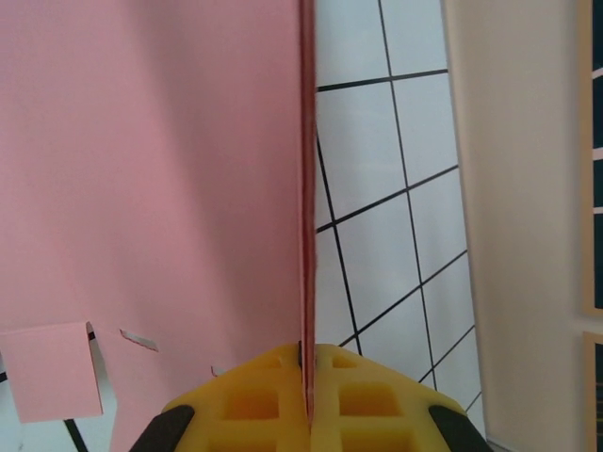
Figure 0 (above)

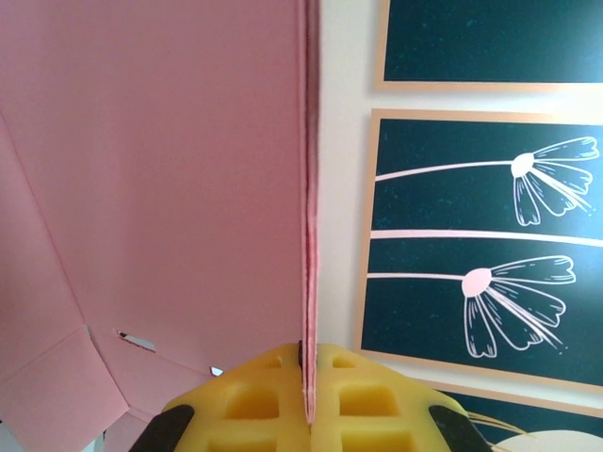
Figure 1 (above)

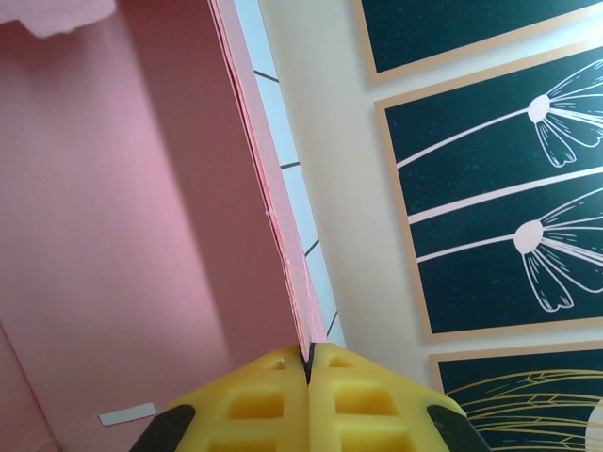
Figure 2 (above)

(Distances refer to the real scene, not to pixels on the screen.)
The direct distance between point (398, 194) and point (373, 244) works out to 74 millimeters.
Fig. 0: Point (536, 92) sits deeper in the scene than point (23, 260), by 210 millimeters.
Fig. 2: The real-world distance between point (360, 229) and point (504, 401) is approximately 310 millimeters.
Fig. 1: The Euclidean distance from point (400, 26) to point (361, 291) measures 325 millimeters.
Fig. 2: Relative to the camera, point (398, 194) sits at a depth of 478 millimeters.
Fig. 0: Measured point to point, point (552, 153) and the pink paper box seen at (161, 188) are 382 millimeters apart.
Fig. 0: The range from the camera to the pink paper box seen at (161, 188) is 159 millimeters.
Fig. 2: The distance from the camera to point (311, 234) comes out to 452 millimeters.
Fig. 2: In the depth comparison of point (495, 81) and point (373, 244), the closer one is point (495, 81).
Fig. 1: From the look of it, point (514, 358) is 470 millimeters from the camera.
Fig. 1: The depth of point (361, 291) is 496 millimeters.
